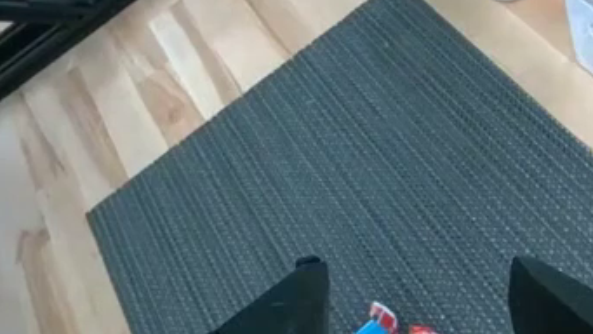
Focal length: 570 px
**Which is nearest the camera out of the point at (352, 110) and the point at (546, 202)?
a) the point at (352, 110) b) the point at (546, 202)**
b) the point at (546, 202)

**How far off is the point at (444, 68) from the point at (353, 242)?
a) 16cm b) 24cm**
a) 16cm

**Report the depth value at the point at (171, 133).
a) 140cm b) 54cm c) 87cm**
b) 54cm

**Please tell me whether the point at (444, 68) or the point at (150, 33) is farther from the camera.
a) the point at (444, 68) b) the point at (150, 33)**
b) the point at (150, 33)

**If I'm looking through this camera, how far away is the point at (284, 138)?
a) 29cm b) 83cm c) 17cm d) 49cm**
d) 49cm

